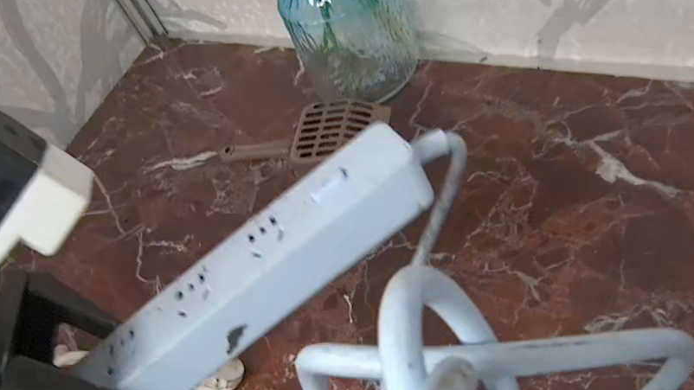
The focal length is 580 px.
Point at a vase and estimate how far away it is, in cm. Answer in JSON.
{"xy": [342, 3], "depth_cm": 55.8}
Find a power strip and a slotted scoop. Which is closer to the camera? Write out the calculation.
Power strip: pixel (365, 191), depth ≈ 25.2 cm
Slotted scoop: pixel (330, 123), depth ≈ 60.3 cm
Depths: 25.2 < 60.3
Closer: power strip
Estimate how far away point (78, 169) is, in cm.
22.8
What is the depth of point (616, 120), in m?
0.513
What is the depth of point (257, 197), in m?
0.619
